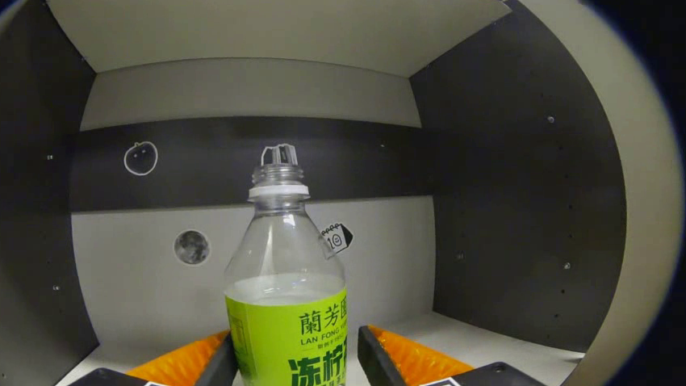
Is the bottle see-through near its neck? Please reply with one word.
Yes

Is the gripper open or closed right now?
The gripper is partly open, with its fingers on either side of the bottle.

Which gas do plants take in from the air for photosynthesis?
Carbon dioxide

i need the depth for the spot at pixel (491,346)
22.5 cm

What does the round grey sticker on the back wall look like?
It has a mottled, cratered pattern like a full moon.

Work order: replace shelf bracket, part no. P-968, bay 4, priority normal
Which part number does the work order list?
The work order lists part number P-968.

